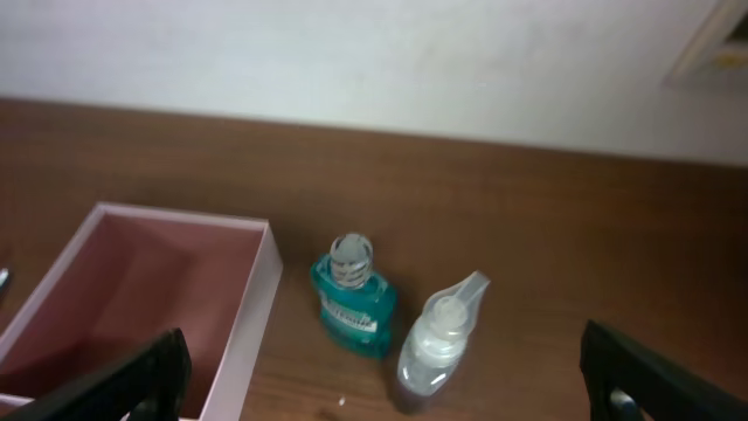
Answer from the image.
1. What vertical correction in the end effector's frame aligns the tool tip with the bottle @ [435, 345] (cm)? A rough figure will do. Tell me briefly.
It's 13 cm down in the gripper's frame.
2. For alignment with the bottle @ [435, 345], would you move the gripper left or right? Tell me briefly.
It's right for the bottle @ [435, 345].
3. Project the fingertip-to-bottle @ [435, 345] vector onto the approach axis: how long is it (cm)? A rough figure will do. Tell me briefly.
It's 14 cm.
